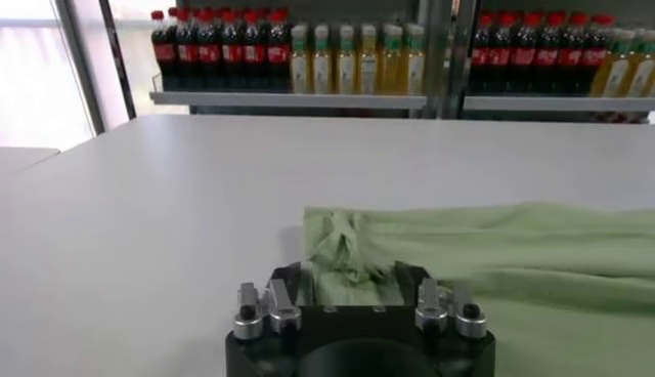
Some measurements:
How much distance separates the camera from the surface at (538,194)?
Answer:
35.2 centimeters
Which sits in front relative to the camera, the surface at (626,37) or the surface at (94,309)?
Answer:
The surface at (94,309)
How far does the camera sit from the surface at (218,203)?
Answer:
32.5 centimeters
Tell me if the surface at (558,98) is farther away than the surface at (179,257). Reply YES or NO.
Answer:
YES
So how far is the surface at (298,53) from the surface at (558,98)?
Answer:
83.2 centimeters
